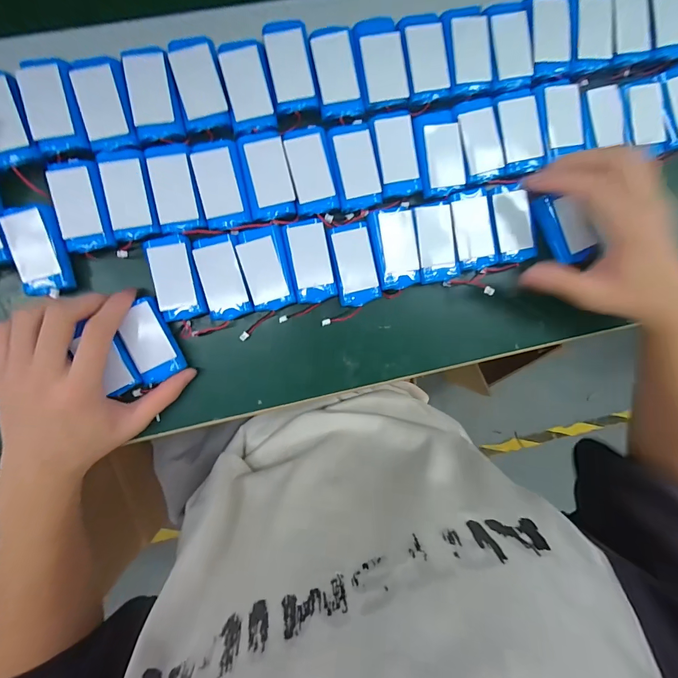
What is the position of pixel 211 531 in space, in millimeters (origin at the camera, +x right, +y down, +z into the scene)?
(-120, 181, 336)

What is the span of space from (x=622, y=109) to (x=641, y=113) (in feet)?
0.06

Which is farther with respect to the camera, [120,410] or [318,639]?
[120,410]

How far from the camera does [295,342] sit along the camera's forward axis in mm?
328

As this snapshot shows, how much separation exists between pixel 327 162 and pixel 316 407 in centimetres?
28.2

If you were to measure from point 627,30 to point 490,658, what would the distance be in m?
0.47

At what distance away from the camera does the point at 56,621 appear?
0.29m

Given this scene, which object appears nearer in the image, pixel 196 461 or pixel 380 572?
pixel 380 572

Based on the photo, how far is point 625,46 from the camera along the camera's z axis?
1.025ft

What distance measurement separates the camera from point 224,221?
292 mm

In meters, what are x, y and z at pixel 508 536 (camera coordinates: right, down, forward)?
(0.110, 0.128, 0.231)

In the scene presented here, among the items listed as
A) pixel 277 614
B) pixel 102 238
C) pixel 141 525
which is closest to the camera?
pixel 277 614

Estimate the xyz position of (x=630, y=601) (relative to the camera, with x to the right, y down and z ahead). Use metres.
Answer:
(0.159, 0.143, 0.194)

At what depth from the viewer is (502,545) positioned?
0.22 metres

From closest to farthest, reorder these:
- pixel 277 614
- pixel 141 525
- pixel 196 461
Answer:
pixel 277 614 → pixel 196 461 → pixel 141 525

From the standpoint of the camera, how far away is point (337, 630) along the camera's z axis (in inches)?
7.96

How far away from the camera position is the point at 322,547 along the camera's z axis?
258 mm

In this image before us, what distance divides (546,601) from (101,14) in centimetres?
84.4

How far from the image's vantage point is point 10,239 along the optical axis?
277mm

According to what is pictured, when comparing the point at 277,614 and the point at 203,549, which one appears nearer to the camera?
the point at 277,614

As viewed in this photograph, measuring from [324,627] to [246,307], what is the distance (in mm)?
225

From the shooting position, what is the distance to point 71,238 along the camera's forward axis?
11.01 inches

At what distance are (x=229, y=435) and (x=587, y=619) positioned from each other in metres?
0.39
